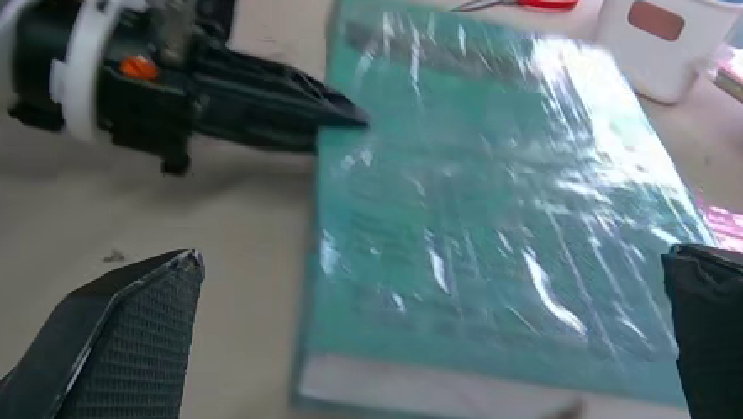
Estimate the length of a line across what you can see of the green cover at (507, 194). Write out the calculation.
True span ≈ 14.7 cm
Edges: (317, 171), (701, 219)
Span in pixels = √((701 - 317)² + (219 - 171)²) = 387 px
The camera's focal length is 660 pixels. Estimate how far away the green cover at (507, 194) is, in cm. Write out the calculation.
Distance = focal length × true span / span in pixels = 660 × 14.7 / 387 = 25.1 cm
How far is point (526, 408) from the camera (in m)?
0.19
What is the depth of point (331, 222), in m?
0.21
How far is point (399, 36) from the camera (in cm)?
32.3
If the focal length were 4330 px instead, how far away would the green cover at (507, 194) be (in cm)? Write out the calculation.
Distance = focal length × true span / span in pixels = 4330 × 14.7 / 387 = 164.5 cm
